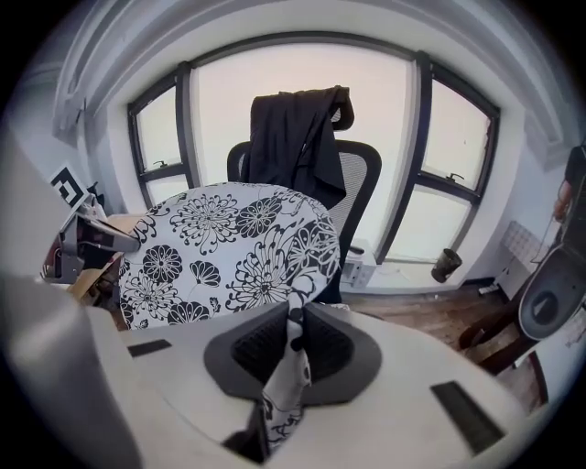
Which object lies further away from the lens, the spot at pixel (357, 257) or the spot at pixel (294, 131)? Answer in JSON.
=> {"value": "spot at pixel (357, 257)"}
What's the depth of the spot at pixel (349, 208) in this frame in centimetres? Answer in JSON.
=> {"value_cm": 35.0}
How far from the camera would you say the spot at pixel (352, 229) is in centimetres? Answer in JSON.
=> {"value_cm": 35.9}
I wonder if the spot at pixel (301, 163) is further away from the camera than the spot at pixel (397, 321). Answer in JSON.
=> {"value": false}
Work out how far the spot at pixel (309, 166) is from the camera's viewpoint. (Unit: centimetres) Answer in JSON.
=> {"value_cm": 33.0}
